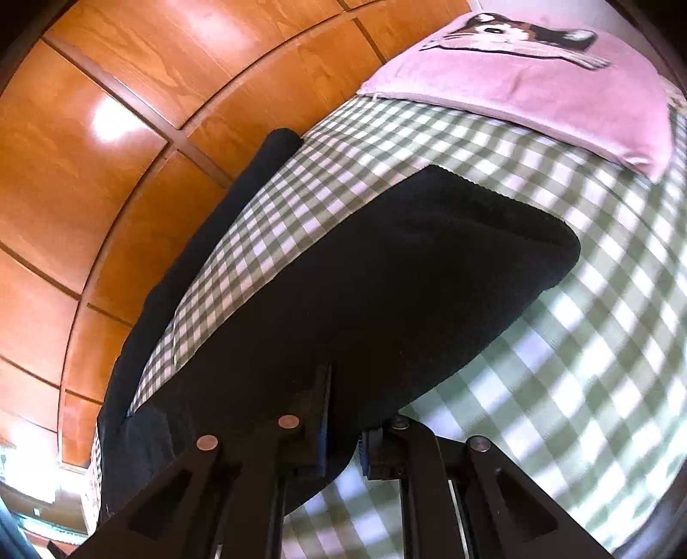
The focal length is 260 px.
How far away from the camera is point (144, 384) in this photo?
29.4 cm

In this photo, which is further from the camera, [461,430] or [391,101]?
[391,101]

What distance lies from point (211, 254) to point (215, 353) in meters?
0.17

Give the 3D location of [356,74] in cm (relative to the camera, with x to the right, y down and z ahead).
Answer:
(3.0, -41.2, 36.2)

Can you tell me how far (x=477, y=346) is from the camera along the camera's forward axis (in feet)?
0.35

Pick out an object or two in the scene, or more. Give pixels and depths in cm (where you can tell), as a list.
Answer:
- checked sheet (580,344)
- wooden panels (86,151)
- pants (387,275): 14.6 cm
- pink pillow (537,86)

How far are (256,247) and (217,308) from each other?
0.08m

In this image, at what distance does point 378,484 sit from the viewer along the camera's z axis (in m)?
0.12

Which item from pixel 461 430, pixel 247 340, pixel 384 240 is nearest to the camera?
pixel 461 430

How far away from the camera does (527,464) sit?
0.08 meters

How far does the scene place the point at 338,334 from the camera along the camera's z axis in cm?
14.6

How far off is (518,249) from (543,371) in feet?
0.20

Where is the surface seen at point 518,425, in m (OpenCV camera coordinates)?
(0.079, 0.057, 0.088)

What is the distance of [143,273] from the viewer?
413 mm

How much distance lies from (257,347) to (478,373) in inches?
5.65

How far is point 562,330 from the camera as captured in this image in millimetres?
92

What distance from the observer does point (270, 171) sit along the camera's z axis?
33.0cm

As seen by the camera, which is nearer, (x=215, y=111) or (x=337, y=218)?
(x=337, y=218)
